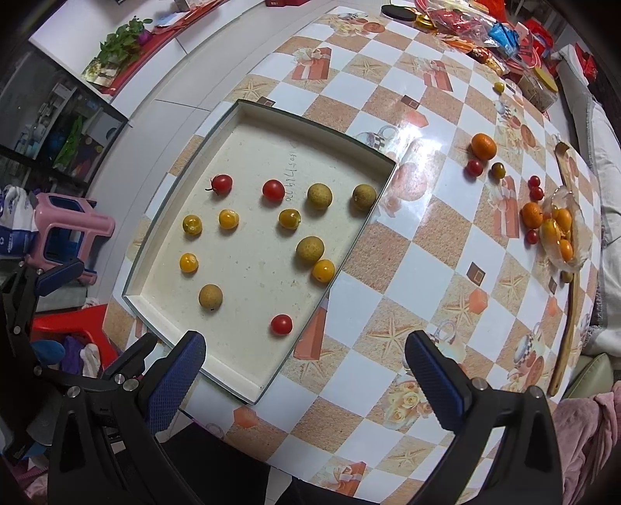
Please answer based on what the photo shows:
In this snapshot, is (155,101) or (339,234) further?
(155,101)

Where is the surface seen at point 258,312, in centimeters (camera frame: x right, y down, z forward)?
(-4.9, 5.1, 25.0)

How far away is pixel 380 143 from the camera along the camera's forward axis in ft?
0.837

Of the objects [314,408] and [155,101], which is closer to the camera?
[314,408]

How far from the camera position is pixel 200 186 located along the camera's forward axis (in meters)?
0.268

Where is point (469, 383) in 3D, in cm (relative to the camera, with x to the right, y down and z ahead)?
(6.0, 4.3, 6.4)

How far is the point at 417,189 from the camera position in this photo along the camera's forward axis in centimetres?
24.6

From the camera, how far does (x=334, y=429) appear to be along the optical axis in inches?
9.18

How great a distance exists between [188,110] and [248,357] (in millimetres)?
1269

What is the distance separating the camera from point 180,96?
37.89 inches

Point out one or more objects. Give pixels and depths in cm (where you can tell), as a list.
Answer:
- wooden spoon (571,310)
- shallow white tray (248,113): 26.0 cm

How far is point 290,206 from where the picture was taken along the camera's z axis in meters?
0.254

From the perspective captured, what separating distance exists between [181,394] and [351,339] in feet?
0.631

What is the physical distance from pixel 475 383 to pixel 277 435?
259mm

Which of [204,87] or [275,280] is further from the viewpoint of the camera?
[204,87]

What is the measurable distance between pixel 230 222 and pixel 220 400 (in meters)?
0.213

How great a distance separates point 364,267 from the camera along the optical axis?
24.6 cm

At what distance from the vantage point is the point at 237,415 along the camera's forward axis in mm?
244
